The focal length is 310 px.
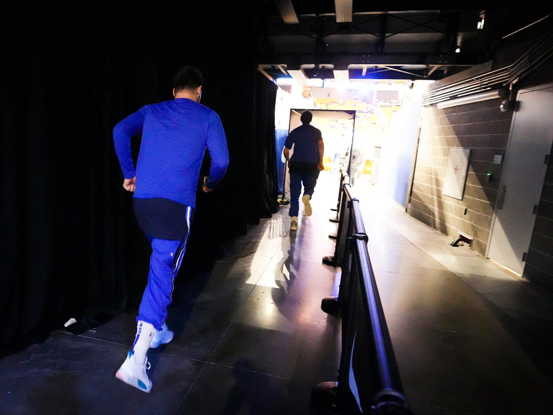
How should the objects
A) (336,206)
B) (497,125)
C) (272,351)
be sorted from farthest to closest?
(336,206)
(497,125)
(272,351)

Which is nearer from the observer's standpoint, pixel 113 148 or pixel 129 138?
pixel 129 138

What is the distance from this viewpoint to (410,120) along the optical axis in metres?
8.22

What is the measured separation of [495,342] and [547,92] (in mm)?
3159

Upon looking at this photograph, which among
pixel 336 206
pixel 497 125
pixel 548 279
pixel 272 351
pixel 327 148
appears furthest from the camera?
pixel 327 148

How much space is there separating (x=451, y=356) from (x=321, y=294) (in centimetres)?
122

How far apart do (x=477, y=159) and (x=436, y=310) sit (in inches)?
128

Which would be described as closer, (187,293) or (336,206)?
(187,293)

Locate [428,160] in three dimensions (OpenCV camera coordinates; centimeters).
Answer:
(341, -105, 687)

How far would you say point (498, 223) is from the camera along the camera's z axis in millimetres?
4402

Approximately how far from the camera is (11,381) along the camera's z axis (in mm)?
1761

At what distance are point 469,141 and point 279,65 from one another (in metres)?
3.60

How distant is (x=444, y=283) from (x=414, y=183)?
179 inches

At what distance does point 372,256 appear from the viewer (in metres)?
4.42

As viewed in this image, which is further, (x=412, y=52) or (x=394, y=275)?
(x=412, y=52)

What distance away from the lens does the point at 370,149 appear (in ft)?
55.5

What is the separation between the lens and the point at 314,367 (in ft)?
6.70

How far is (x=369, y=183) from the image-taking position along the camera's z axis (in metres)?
14.2

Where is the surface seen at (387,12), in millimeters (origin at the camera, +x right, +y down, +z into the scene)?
(1569, -2753, 4342)

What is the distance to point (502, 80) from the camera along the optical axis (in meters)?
4.45

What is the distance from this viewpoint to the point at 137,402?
1695mm

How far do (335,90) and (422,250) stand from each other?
50.9ft

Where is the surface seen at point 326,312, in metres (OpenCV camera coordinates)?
(0.45, 0.93, 2.75)
